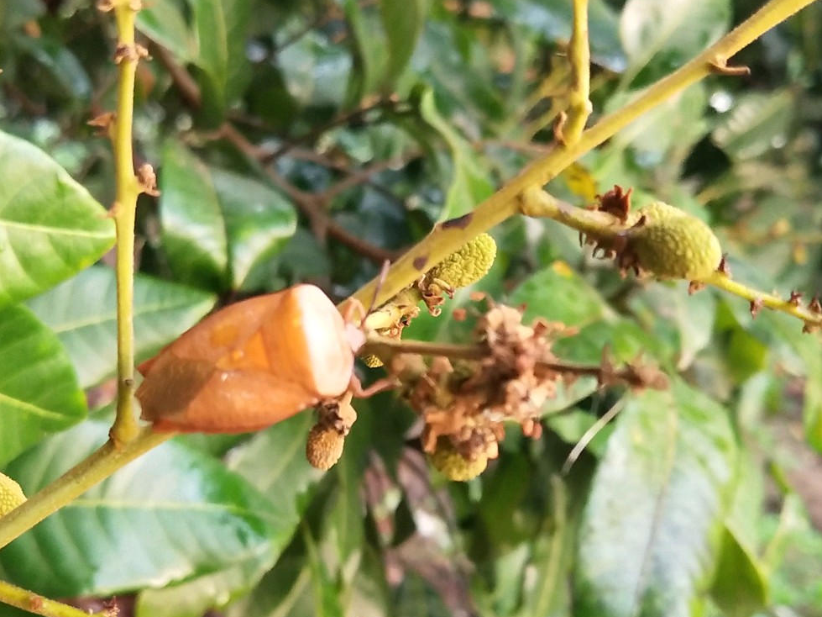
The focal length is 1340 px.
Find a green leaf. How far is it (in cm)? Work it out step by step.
Pixel: (143, 520)
Edges: (1, 551), (290, 518)
Size in pixels = sqrt((290 - 1)^2 + (551 - 518)^2) = 291 px
Real size ≈ 5.3 cm
Depth = focal length * real size / size in pixels = 1340 * 5.3 / 291 = 24.4 cm
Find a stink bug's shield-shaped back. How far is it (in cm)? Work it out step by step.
Pixel: (248, 364)
Edges: (142, 405), (345, 329)
Size in pixels = sqrt((345 - 142)^2 + (405 - 329)^2) = 217 px
Real size ≈ 2.1 cm
Depth = focal length * real size / size in pixels = 1340 * 2.1 / 217 = 13.0 cm
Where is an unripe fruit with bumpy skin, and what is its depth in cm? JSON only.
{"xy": [673, 244], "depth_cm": 13.4}
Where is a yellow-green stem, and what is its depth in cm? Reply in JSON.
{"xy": [125, 140], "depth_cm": 14.4}
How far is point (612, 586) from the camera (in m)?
0.268
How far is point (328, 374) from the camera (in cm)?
13.1
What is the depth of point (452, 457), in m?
0.142
